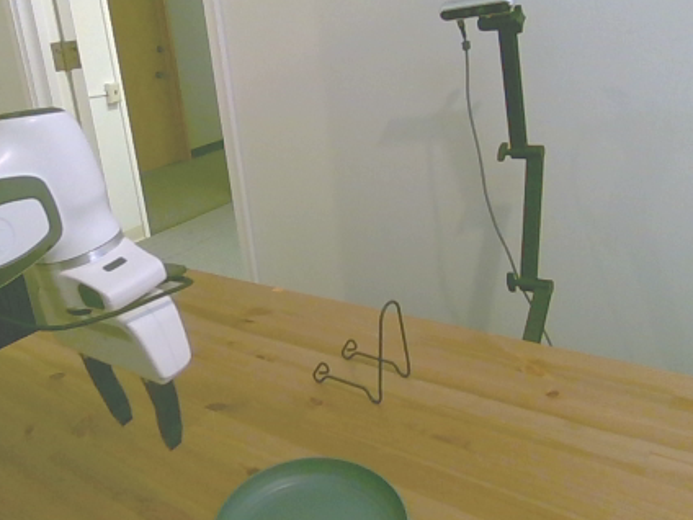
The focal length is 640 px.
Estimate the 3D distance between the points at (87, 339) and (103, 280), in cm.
11.6
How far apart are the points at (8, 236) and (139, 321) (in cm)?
12.8
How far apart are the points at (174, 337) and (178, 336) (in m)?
0.005
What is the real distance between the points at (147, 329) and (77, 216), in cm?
11.5
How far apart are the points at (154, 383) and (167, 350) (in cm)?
5.4
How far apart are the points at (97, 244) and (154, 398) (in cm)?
15.7
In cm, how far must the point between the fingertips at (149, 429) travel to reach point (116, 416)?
4.3
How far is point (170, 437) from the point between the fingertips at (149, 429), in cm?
5.1
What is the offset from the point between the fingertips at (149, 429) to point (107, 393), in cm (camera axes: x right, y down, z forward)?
-4.6, -3.4, 0.9
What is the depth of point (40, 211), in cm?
51.7
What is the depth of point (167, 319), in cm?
56.1
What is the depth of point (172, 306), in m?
0.57
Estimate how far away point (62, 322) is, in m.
0.66
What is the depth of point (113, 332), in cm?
59.1
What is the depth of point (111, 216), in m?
0.59
